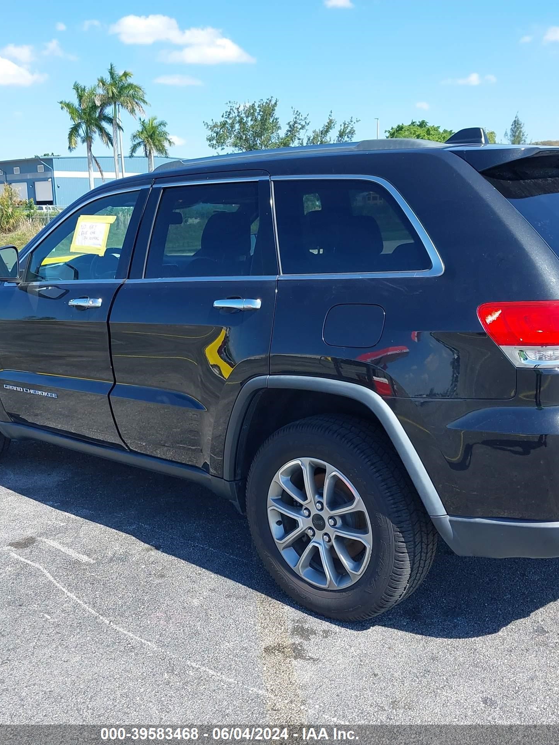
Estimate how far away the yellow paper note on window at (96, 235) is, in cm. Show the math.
Endpoints: (97, 214), (85, 254)
True size ~ 23.3 cm
Size in the image = sqrt((97 - 85)**2 + (254 - 214)**2) = 42 px
Focal length ~ 790 px
Distance = focal length * true size / size in the image = 790 * 23.3 / 42 = 438.3 cm
